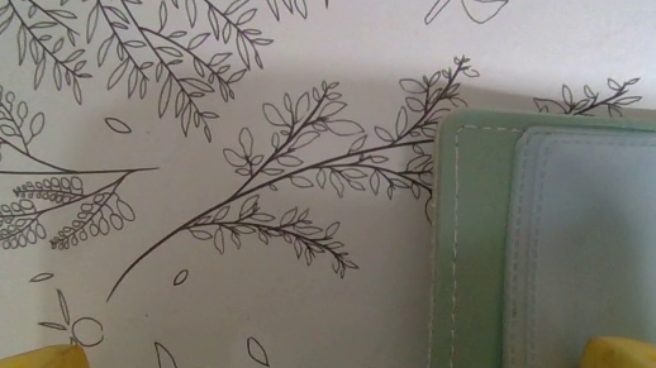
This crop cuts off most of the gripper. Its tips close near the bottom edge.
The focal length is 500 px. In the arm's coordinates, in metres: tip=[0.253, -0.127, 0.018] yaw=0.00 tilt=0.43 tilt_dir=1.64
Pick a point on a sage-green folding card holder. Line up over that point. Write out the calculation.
Sage-green folding card holder: pixel (476, 144)
Spot straight below the gripper: (335, 350)
Offset right in the picture ≈ 0.027 m
Offset up in the picture ≈ 0.041 m
Picture right, in the arm's axes = (cos(yaw), sin(yaw)) = (cos(0.00), sin(0.00)) = (1.000, 0.000)
Picture up, in the arm's axes = (-sin(yaw), cos(yaw)) = (0.000, 1.000)
Move = offset right × picture right + offset up × picture up = 0.027 × (1.000, 0.000) + 0.041 × (0.000, 1.000) = (0.027, 0.041) m
New position = tip + move = (0.253, -0.127) + (0.027, 0.041) = (0.280, -0.086) m
Distance to move = √(0.027² + 0.041²) = 0.049 m
Lined up before the move (within 0.02 m)? 0.049 ≥ 0.02, so no
